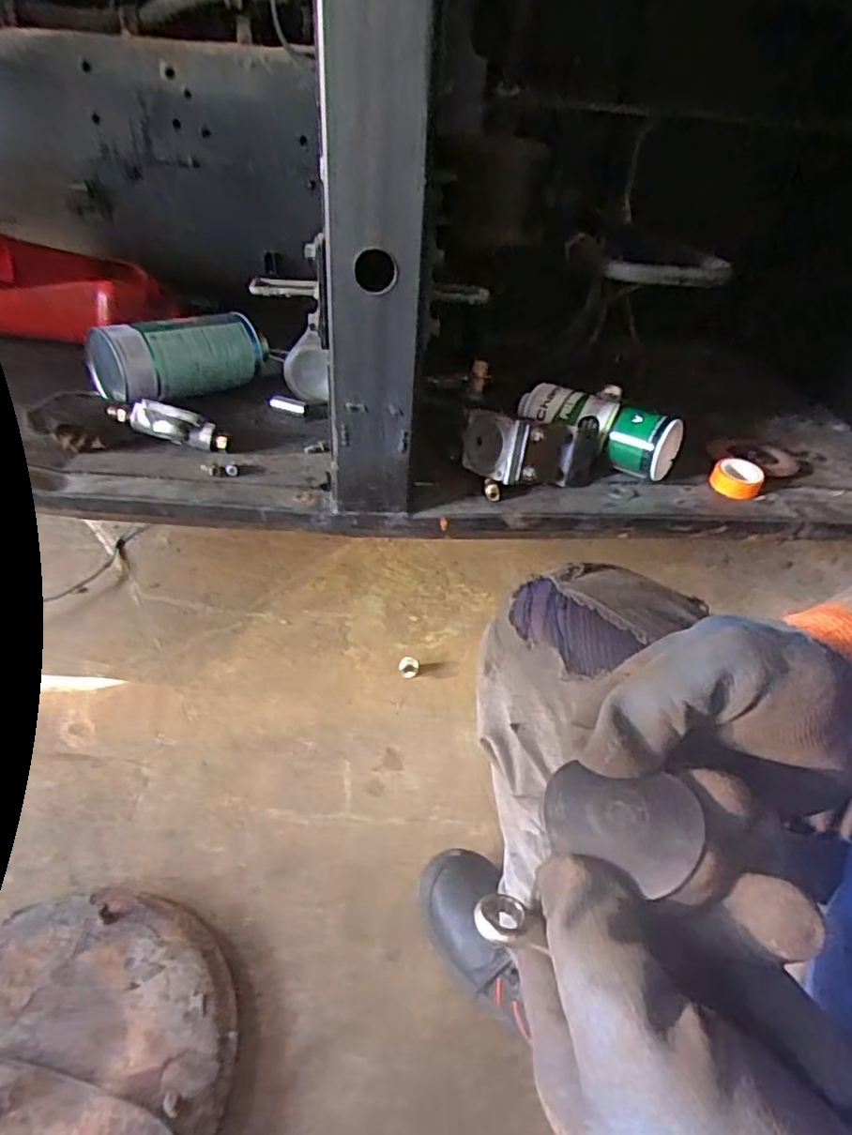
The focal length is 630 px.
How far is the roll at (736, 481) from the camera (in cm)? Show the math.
Edge pixels: (707, 479), (765, 479)
Real size ≈ 6.1 cm
Size in the image = 765 - 707 = 58 px
Depth = focal length * real size / size in the image = 630 * 6.1 / 58 = 66.3 cm
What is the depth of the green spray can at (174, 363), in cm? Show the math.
Edge pixels: (87, 369), (266, 350)
Real size ≈ 22.0 cm
Size in the image = sqrt((266 - 87)^2 + (369 - 350)^2) = 180 px
Depth = focal length * real size / size in the image = 630 * 22.0 / 180 = 77.0 cm
